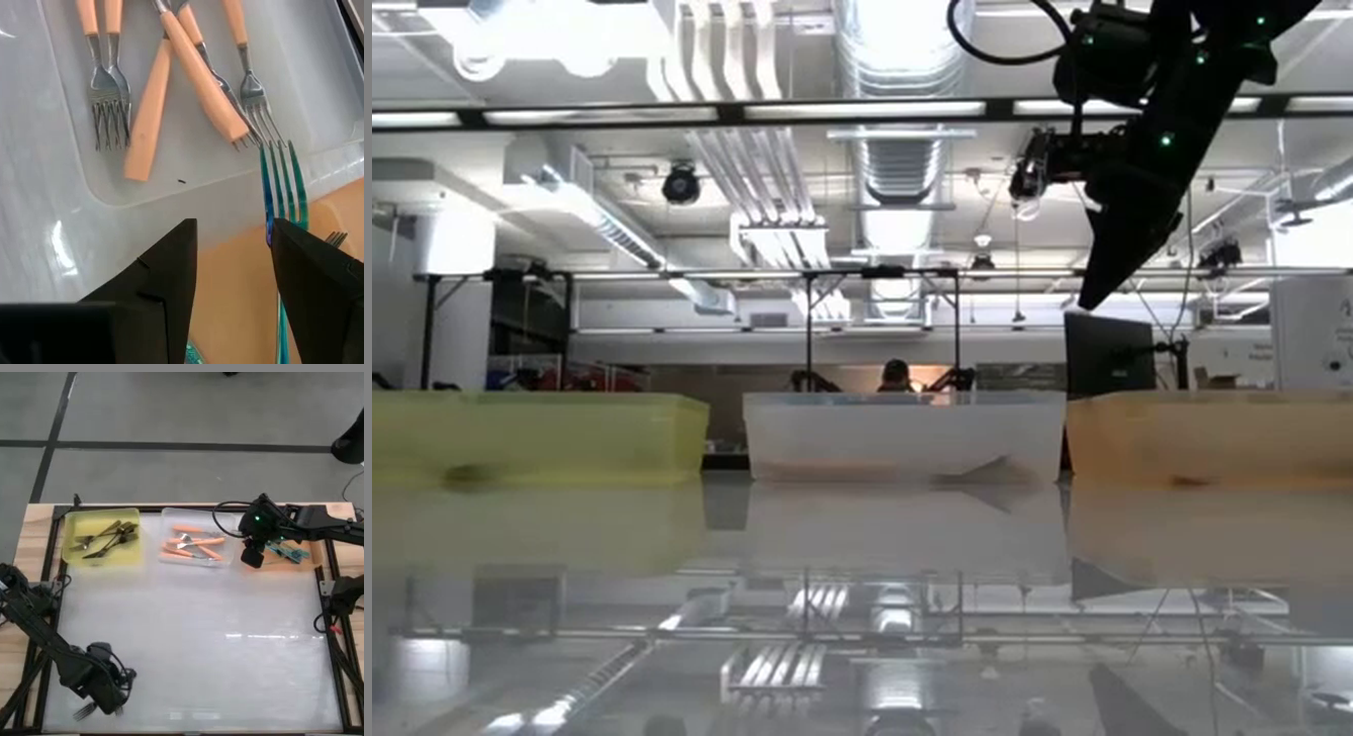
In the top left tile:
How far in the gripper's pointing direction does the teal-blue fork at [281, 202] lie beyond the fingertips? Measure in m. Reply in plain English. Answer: The forward distance from the fingertips along the tool axis to the teal-blue fork at [281, 202] is 0.079 meters.
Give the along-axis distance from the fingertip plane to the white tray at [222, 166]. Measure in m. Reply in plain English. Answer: For the fingertips to be even with the white tray at [222, 166], the arm must advance 0.150 meters.
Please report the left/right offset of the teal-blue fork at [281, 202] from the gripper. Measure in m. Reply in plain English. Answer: The TCP must translate sideways to align with the teal-blue fork at [281, 202], by 0.030 meters right.
